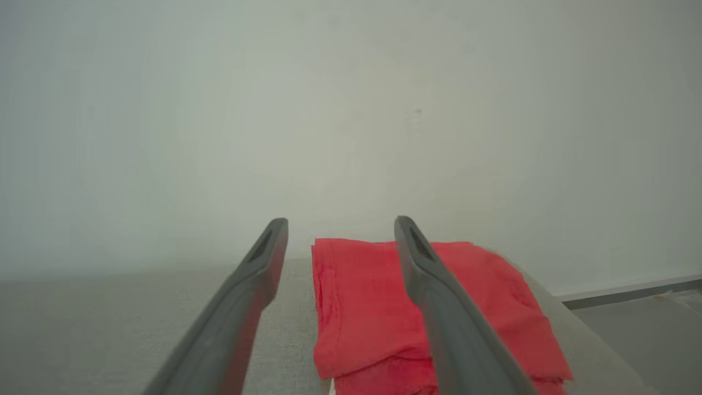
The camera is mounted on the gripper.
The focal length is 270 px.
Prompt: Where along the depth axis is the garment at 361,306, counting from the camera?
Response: 9in or so.

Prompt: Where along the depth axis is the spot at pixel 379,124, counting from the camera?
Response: 19in or so.

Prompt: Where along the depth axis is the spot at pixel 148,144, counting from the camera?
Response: 19in or so.

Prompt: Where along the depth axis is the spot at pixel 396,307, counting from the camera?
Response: 10in or so.

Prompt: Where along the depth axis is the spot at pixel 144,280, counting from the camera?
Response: 15in or so.

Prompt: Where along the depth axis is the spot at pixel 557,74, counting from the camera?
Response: 19in or so.

